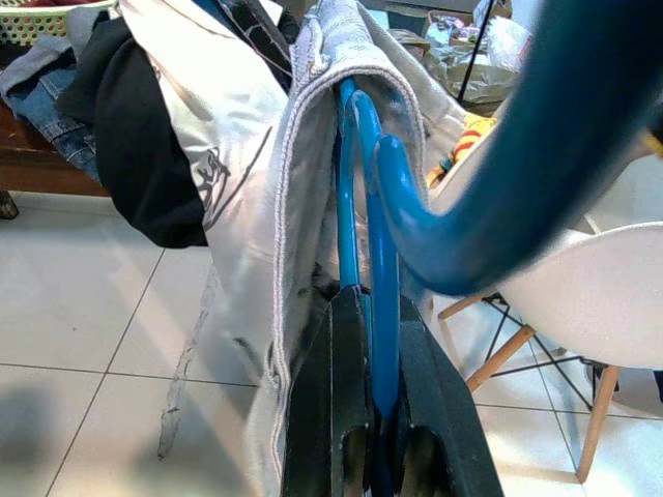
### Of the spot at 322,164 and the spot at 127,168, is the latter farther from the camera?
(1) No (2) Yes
(2) Yes

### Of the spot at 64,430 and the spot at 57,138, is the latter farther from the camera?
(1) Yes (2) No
(2) No

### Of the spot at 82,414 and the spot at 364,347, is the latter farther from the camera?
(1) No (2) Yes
(1) No

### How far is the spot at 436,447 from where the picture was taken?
6 cm.

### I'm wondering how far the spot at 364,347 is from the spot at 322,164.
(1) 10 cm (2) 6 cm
(2) 6 cm

